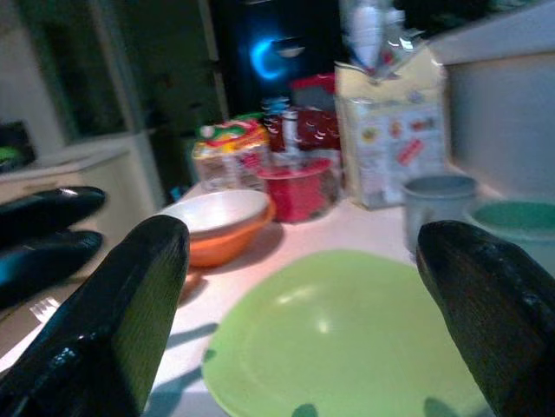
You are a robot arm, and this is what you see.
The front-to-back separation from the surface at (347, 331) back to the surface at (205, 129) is forty-four centimetres.
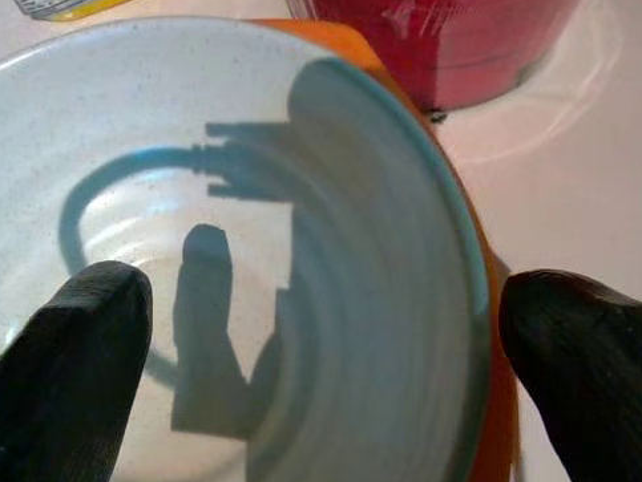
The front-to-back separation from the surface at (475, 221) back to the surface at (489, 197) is eight centimetres.
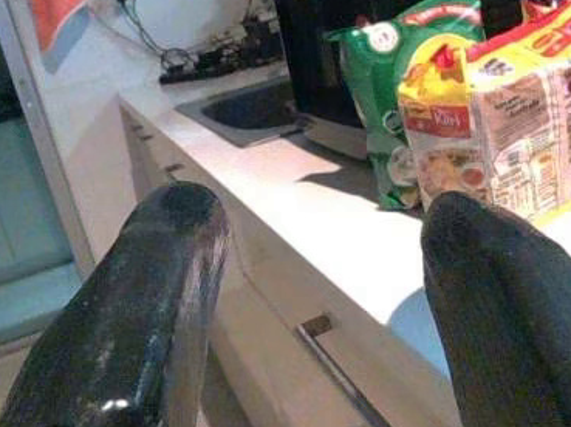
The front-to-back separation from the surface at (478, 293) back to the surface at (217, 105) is one hundred five centimetres.
